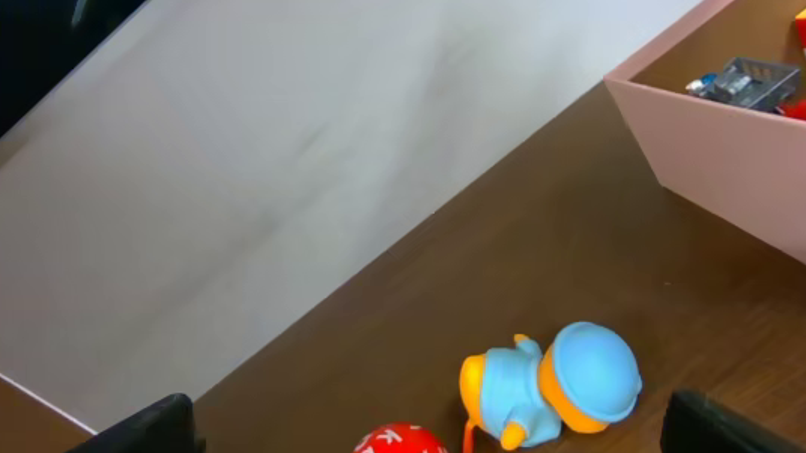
Query: If the blue-orange duck toy seen at 530,389 swapped spots with whatever lies at the centre of the frame, would the blue-orange duck toy seen at 530,389 head left or right?
Options: right | left
Result: left
Query: If each half of the frame held a separate inventory, which half's inventory, left or right, would be missing the blue-orange duck toy seen at 530,389?
Options: right | left
Result: left
